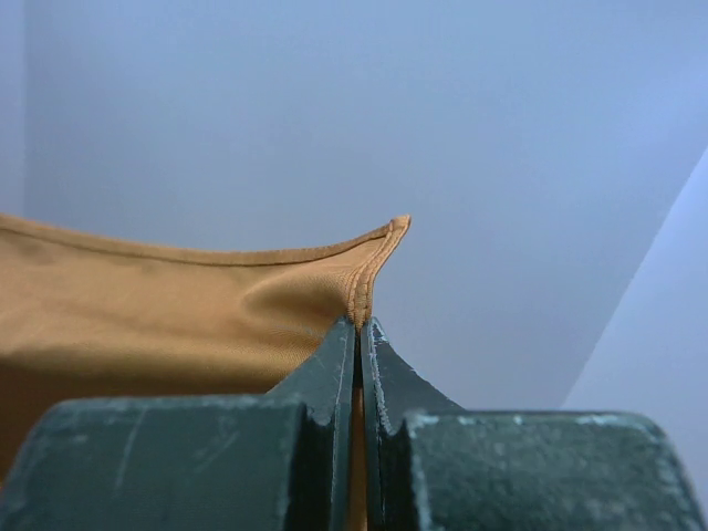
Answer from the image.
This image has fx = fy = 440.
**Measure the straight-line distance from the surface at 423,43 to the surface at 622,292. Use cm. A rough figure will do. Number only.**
54

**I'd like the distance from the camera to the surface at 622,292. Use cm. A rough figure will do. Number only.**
75

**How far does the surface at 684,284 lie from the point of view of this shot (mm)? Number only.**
628

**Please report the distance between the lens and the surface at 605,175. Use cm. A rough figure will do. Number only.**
70

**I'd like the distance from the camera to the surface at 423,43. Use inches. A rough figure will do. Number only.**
27

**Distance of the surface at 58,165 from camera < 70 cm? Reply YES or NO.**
NO.

